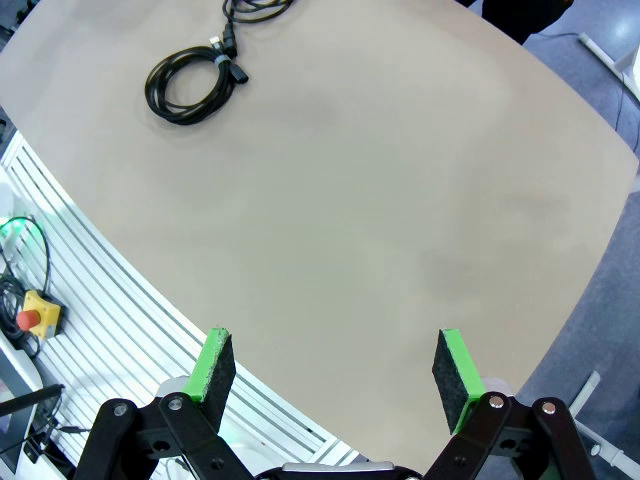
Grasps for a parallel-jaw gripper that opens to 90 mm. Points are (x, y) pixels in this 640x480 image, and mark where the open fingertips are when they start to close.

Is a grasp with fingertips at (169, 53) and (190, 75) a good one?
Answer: Yes

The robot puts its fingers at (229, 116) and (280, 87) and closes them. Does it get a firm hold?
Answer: No

